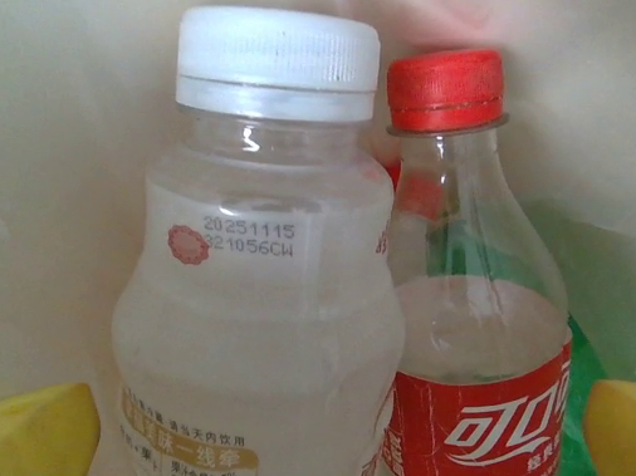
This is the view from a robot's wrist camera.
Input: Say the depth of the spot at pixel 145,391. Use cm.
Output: 10.3cm
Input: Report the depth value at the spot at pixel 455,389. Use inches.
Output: 5.2in
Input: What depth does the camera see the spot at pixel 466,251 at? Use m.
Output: 0.132m
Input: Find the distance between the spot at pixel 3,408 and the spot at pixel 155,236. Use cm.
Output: 3.9cm
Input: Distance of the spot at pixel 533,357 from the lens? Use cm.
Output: 13.1cm
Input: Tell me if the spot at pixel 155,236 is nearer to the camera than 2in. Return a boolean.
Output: False
